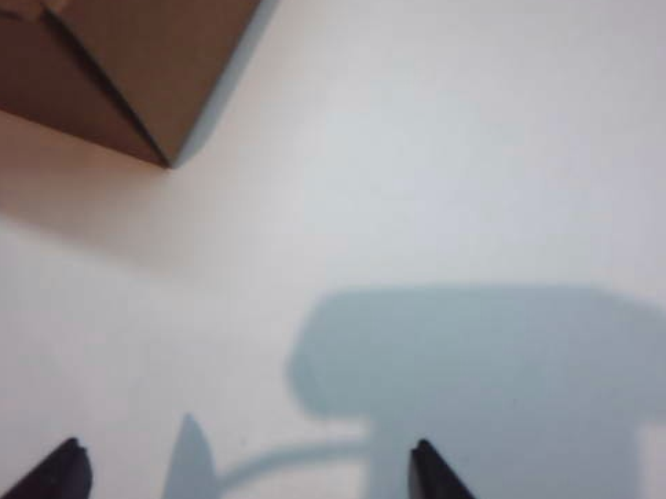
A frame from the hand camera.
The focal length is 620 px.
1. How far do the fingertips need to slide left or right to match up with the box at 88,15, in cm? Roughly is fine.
3 centimetres to the left
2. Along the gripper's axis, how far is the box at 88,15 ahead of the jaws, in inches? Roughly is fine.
2 inches
